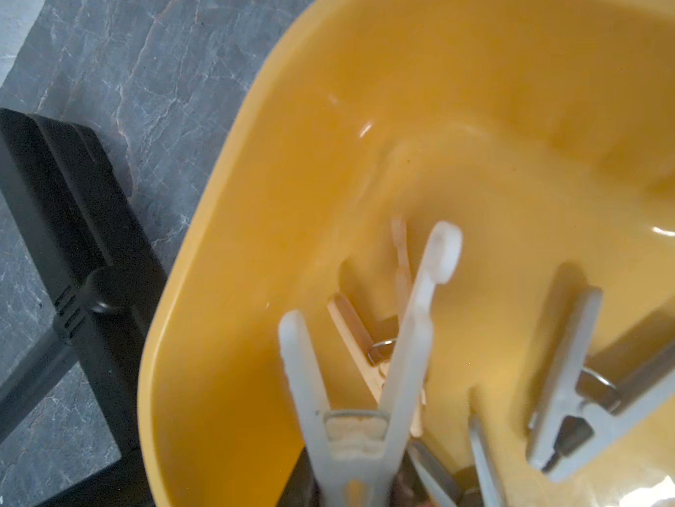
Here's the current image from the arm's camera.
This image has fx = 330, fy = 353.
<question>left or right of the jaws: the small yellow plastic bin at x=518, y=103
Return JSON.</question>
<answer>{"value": "right"}</answer>
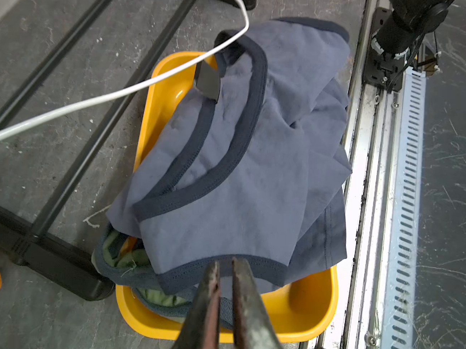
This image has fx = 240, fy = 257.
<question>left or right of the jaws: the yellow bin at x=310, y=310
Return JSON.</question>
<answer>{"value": "right"}</answer>
